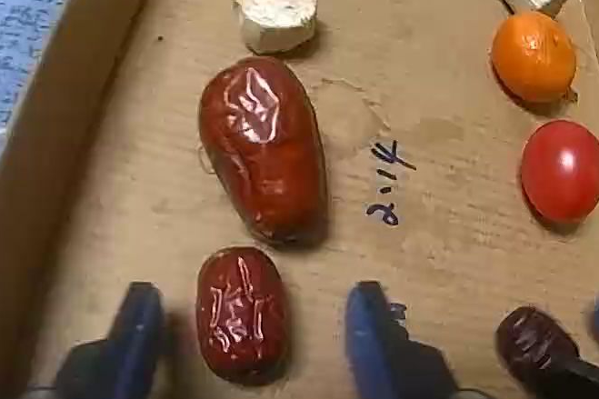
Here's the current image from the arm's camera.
- When a scanner sweeps this picture from top to bottom, does it reach the tomato @ (565, 167) later than the red date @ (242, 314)?
A. no B. yes
- A
- From the camera's view, which of the two is not the rightmost: the red date or the tomato @ (565, 167)?
A. the red date B. the tomato
- A
- In the camera image, which way should you not move to go from the tomato @ (565, 167) toward the red date, left or right?
A. left B. right
- B
